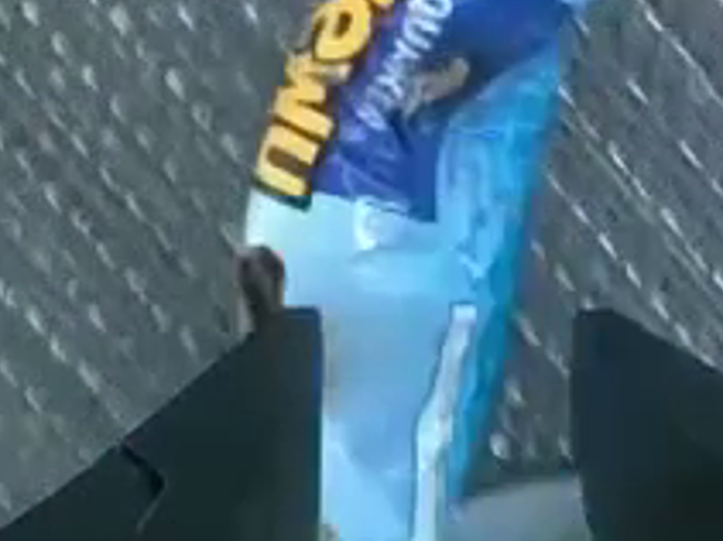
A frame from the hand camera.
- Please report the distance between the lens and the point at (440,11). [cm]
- 10.9 cm
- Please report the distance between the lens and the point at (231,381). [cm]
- 8.8 cm
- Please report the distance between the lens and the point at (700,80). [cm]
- 13.1 cm
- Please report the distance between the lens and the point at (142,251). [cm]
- 14.3 cm
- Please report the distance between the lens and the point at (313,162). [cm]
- 11.2 cm
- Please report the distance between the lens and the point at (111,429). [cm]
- 15.1 cm
